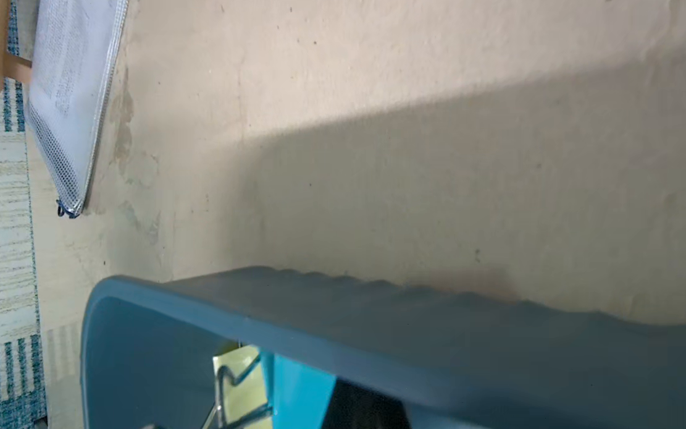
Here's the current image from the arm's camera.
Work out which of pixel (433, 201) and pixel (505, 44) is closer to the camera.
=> Pixel (505, 44).
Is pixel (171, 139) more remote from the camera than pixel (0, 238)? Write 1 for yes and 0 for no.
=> 0
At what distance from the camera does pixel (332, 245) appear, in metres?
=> 0.166 m.
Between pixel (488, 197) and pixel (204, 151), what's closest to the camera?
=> Pixel (488, 197).
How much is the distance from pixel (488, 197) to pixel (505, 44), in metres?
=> 0.040 m.
